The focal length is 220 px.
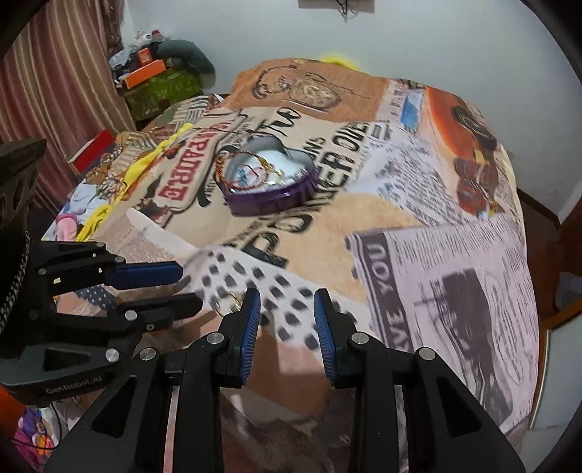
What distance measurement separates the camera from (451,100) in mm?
411

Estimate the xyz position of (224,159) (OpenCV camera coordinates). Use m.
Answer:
(-0.069, -0.095, 0.245)

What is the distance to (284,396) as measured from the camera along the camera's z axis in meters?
0.110

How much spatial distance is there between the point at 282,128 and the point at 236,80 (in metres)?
0.359

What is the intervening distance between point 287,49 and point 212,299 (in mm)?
1470

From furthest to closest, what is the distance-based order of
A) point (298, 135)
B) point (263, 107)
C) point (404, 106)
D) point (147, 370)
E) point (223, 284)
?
point (404, 106) > point (263, 107) > point (298, 135) > point (223, 284) > point (147, 370)

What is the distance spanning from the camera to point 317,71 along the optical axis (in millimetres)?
527

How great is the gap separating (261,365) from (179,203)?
227 millimetres

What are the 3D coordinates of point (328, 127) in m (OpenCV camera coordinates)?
(0.073, -0.184, 0.331)

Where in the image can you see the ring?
(229, 304)

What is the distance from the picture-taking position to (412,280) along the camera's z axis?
0.168m

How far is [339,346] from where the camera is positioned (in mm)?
76

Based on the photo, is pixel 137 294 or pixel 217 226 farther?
pixel 217 226

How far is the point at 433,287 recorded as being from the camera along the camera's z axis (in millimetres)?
167

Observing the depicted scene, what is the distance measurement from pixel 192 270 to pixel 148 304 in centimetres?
7.0

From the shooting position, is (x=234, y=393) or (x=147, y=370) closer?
(x=147, y=370)

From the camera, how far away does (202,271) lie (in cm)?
17.3

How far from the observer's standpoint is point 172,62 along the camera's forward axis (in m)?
1.001
